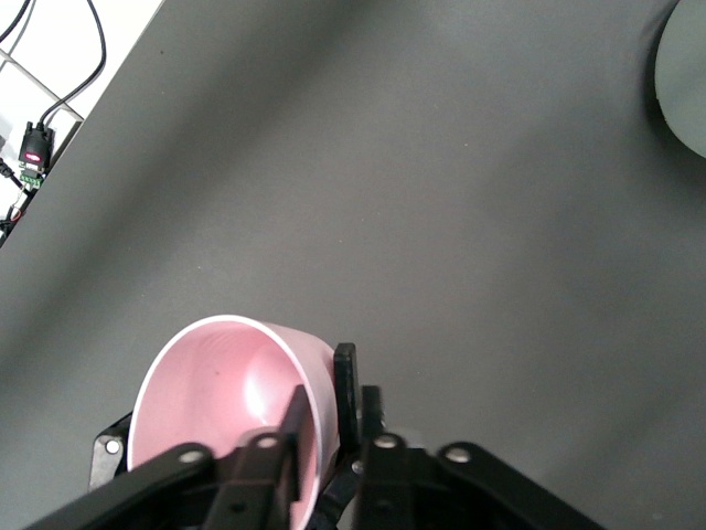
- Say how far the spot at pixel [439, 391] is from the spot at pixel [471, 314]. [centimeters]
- Approx. 12.7 cm
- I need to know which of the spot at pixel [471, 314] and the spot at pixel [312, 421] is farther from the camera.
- The spot at pixel [471, 314]
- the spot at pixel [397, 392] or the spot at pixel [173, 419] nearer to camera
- The spot at pixel [173, 419]
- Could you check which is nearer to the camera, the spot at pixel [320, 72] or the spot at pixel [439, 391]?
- The spot at pixel [320, 72]
